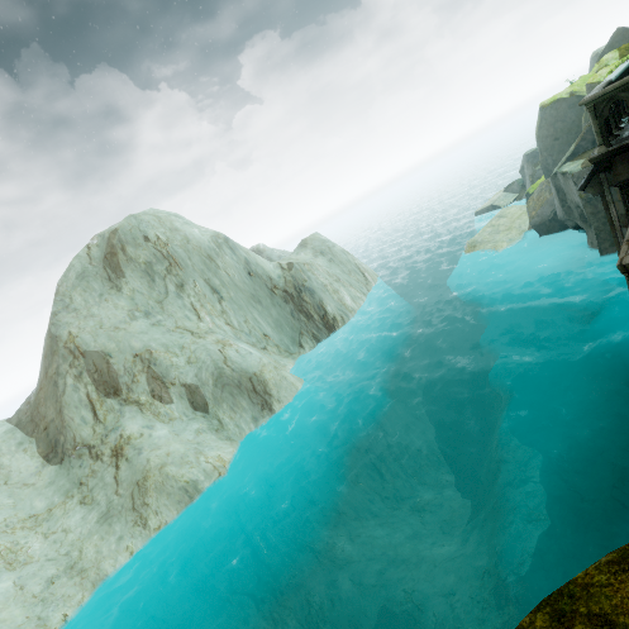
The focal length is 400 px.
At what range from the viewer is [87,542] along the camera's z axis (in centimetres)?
1619

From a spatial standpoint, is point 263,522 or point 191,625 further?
point 263,522

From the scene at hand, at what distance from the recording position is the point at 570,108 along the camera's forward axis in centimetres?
2483

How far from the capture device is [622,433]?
44.3 feet

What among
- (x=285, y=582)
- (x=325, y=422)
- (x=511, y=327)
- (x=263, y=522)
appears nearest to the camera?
(x=285, y=582)

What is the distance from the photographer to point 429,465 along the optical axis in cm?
2336

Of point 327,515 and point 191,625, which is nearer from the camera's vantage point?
point 191,625

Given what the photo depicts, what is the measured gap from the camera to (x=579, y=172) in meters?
17.9

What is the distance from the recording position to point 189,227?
28905 millimetres

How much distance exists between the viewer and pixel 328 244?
118 feet

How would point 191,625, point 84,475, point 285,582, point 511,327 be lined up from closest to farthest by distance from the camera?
point 191,625 → point 285,582 → point 84,475 → point 511,327

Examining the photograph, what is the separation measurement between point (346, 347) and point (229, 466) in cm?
1308

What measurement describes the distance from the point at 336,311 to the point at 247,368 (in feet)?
31.2

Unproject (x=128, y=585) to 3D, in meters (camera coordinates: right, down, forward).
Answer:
(-7.08, 10.37, 14.99)

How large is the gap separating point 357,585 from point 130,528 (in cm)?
949

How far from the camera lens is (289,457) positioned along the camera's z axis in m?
19.2

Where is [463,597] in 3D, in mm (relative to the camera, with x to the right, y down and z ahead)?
(4990, 9478, 12599)

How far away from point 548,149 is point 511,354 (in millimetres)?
14230

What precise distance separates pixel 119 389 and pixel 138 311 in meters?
5.12

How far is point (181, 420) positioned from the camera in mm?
20490

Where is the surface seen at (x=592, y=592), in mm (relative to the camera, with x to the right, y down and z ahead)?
(1944, 1945, 2598)

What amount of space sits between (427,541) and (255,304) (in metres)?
17.9

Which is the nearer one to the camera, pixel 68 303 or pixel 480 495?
pixel 480 495
